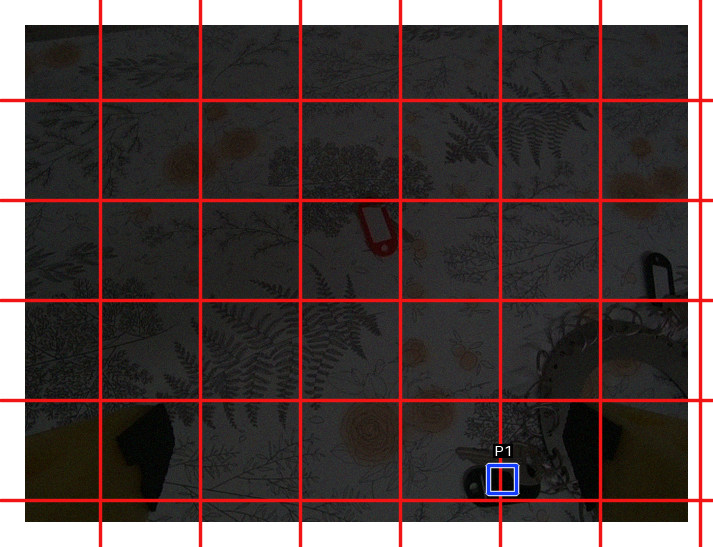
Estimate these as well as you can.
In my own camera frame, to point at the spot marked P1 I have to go down.
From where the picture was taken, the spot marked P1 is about 25.1 centimeters away.
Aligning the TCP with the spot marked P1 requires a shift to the right.
